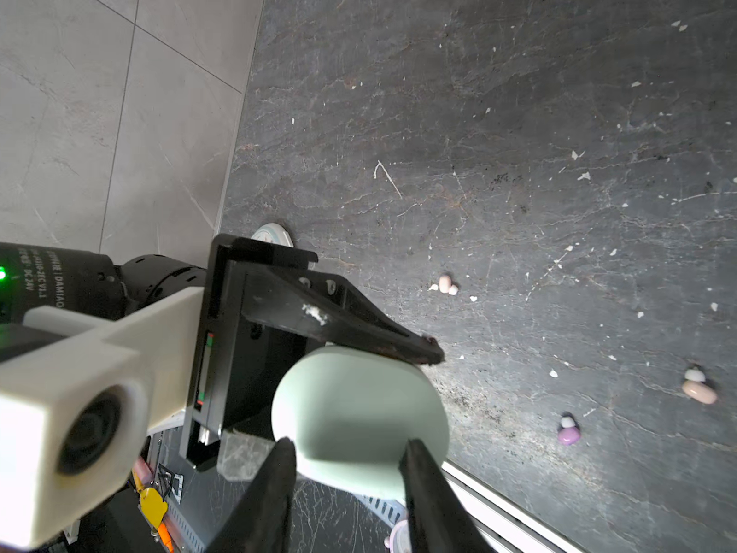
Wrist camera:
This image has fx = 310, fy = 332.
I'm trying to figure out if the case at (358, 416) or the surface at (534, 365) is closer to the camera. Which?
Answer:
The case at (358, 416) is in front.
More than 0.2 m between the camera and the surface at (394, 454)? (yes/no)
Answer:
no
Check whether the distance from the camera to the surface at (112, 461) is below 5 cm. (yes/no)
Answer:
no
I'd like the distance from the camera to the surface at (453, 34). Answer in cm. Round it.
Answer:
I'd estimate 42 cm.
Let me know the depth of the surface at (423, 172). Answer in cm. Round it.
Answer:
It's roughly 43 cm from the lens.
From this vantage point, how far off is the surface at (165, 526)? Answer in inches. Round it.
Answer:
Estimated at 28 in.
